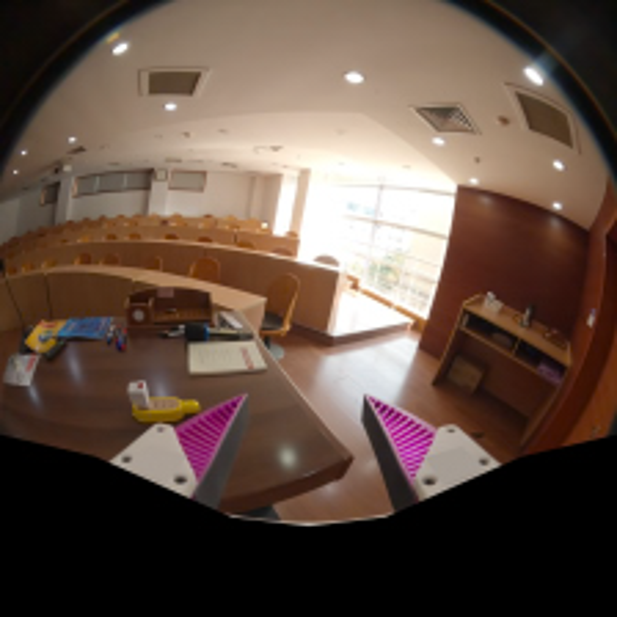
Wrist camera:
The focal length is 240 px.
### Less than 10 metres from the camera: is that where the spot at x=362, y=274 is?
yes

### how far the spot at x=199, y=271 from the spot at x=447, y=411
3.32 metres

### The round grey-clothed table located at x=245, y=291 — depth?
I can't find the round grey-clothed table in this picture.

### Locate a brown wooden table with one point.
x=254, y=436

